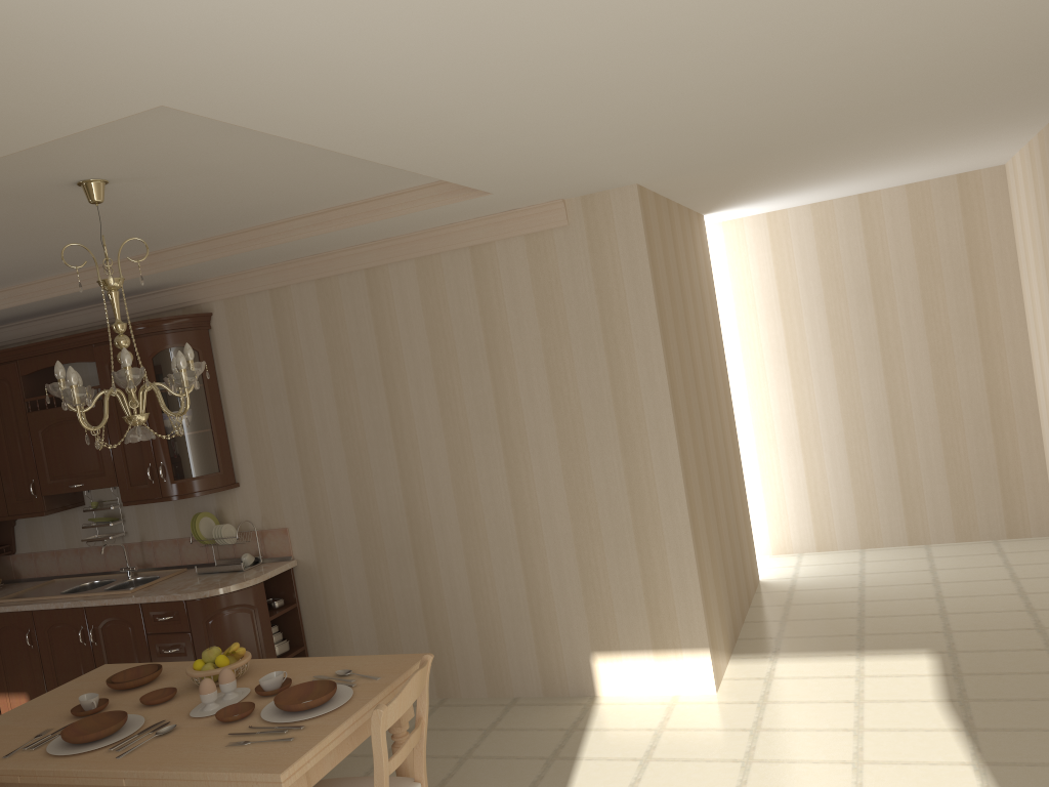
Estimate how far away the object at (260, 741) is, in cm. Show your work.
Edges: (228, 743), (293, 739)
True span: about 19.6 cm
Span in the image = sqrt((293 - 228)^2 + (743 - 739)^2) = 65 px
Focal length: about 910 px
Depth = focal length * true span / span in the image = 910 * 19.6 / 65 = 274.4 cm
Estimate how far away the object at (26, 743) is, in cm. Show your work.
Edges: (5, 754), (50, 730)
True span: about 17.4 cm
Span in the image = sqrt((50 - 5)^2 + (754 - 730)^2) = 51 px
Depth = focal length * true span / span in the image = 910 * 17.4 / 51 = 310.5 cm
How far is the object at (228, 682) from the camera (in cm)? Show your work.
Edges: (227, 666), (231, 695)
True span: about 10.2 cm
Span in the image = sqrt((231 - 227)^2 + (695 - 666)^2) = 29 px
Depth = focal length * true span / span in the image = 910 * 10.2 / 29 = 320.1 cm
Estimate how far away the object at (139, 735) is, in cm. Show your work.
Edges: (110, 751), (166, 719)
True span: about 20.8 cm
Span in the image = sqrt((166 - 110)^2 + (751 - 719)^2) = 64 px
Depth = focal length * true span / span in the image = 910 * 20.8 / 64 = 295.8 cm
